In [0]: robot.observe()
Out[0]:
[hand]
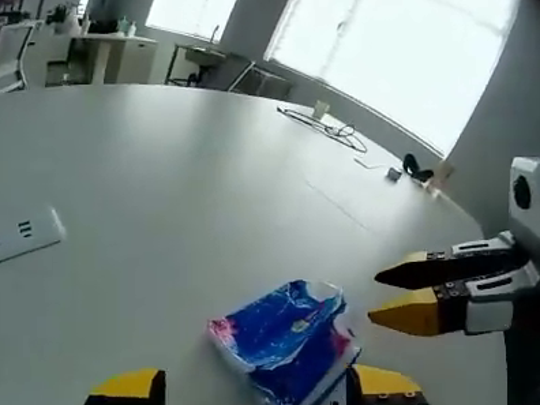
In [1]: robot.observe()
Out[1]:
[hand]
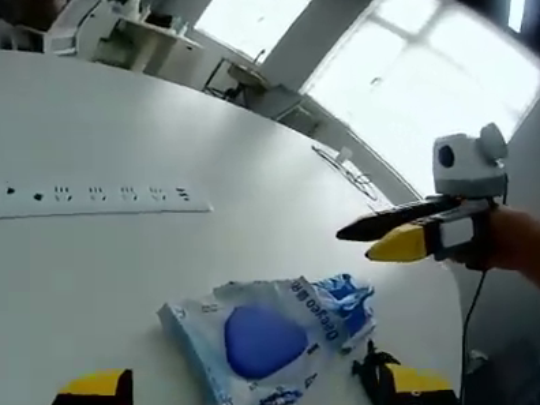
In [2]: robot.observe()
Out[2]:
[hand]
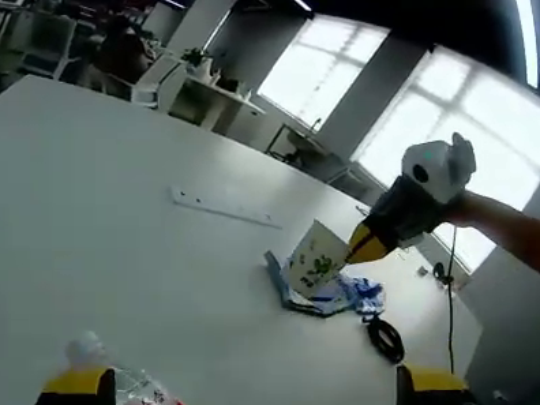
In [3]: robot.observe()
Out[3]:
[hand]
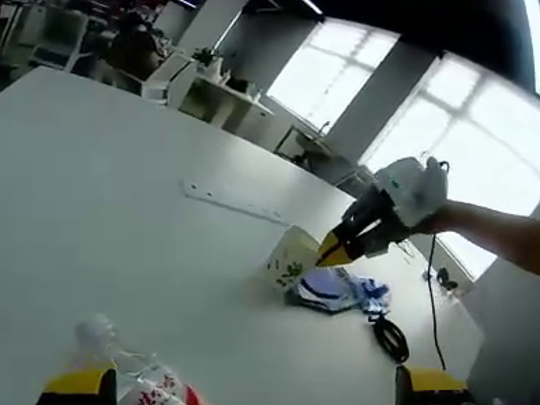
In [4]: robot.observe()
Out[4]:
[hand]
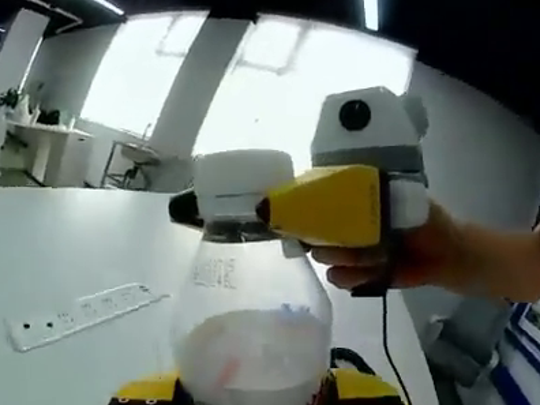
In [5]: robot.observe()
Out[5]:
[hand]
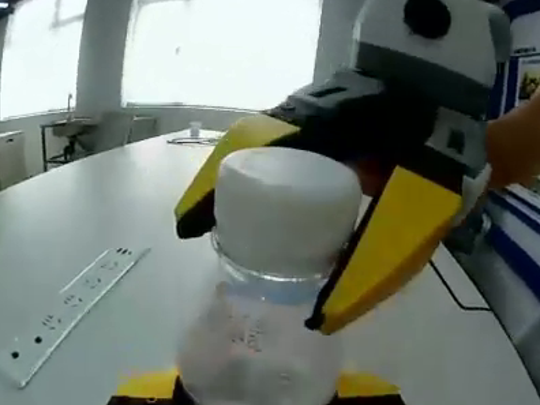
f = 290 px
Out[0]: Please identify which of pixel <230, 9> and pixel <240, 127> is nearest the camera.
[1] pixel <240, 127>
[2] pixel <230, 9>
1
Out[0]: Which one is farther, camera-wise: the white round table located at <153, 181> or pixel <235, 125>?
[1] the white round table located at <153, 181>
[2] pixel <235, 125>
2
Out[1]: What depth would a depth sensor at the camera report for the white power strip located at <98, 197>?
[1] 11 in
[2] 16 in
1
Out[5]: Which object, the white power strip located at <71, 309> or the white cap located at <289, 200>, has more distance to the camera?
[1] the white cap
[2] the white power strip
2
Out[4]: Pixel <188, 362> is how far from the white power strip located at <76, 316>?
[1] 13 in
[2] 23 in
1
